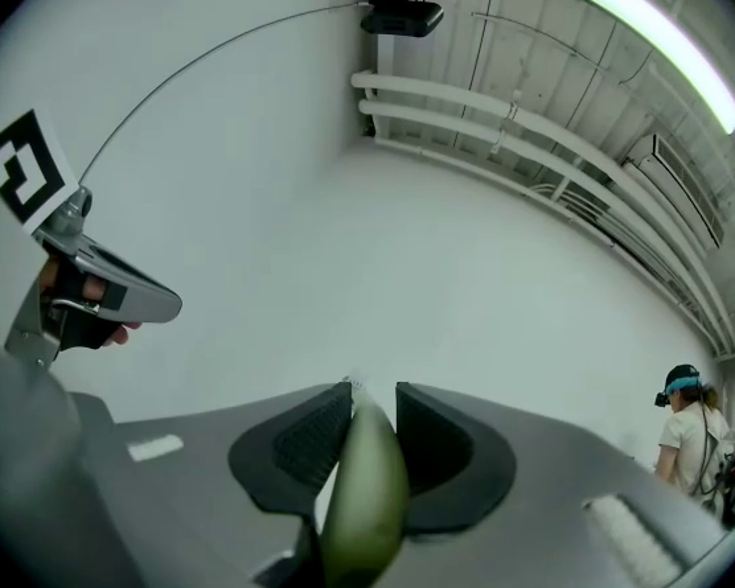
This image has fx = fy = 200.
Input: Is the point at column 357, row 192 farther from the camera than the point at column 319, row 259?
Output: Yes
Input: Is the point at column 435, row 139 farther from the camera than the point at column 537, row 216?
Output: Yes
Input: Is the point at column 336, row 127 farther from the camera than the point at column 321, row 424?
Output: Yes
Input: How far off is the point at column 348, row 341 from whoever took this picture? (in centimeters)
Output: 76.4
